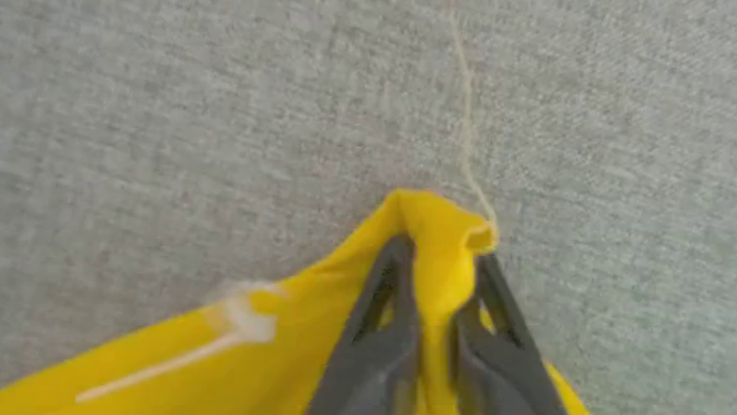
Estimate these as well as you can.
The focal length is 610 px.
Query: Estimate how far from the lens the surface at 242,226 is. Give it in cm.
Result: 9.3 cm
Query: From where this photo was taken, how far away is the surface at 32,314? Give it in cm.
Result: 9.1 cm
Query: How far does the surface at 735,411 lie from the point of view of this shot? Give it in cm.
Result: 10.0 cm
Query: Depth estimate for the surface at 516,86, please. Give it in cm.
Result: 9.5 cm
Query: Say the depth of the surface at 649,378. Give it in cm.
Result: 9.8 cm
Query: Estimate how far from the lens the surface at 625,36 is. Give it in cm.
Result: 9.6 cm
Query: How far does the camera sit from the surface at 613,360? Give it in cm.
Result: 9.8 cm
